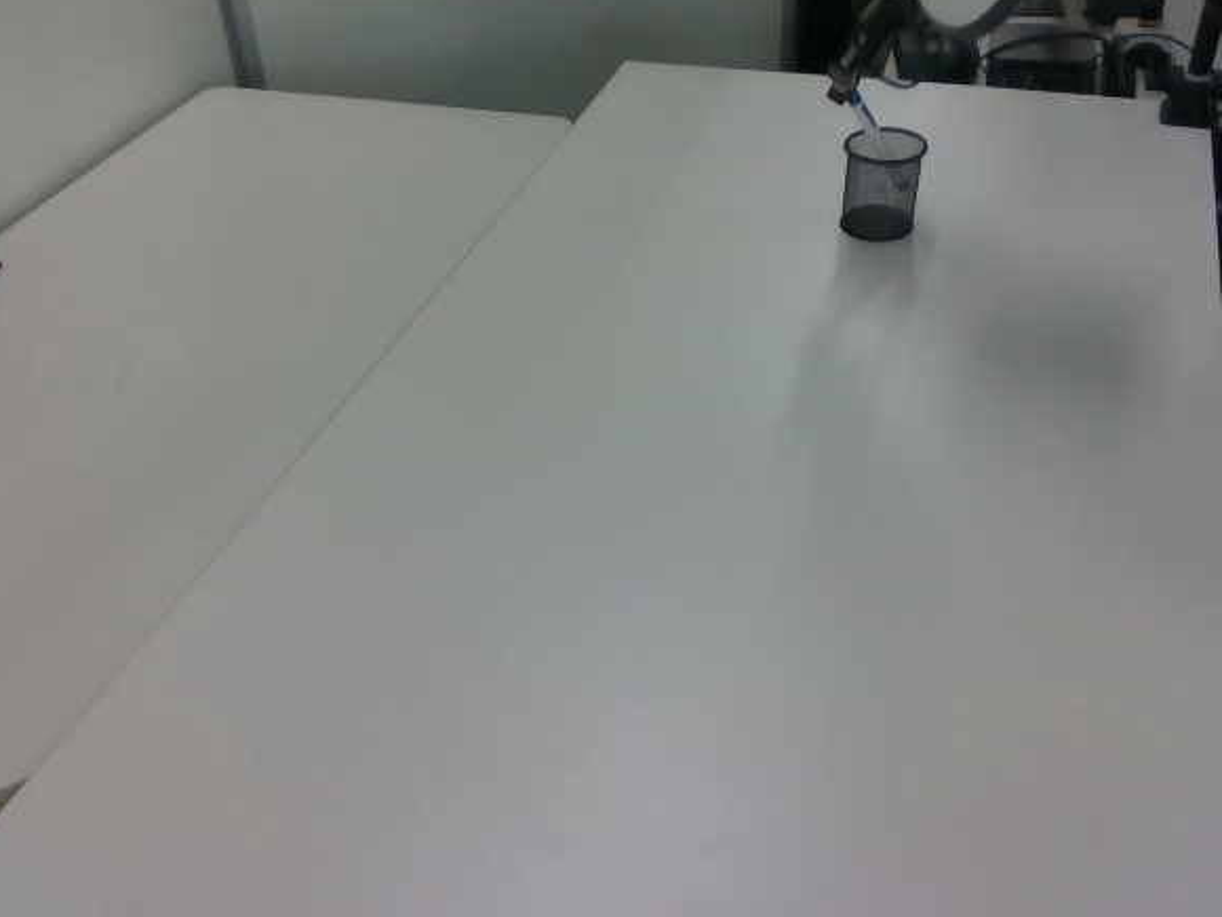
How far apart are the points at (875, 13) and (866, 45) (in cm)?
3.7
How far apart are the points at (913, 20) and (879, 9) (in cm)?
3.9
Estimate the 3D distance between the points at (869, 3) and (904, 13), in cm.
3.6
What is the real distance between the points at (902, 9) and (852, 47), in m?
0.064
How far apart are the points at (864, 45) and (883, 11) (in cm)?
4.2
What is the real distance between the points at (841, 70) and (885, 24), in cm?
6.2
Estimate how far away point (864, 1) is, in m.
1.261
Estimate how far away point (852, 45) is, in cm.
129.3
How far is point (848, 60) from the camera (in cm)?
129.3
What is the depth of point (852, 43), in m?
1.294
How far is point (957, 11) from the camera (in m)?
1.084
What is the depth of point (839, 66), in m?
1.298
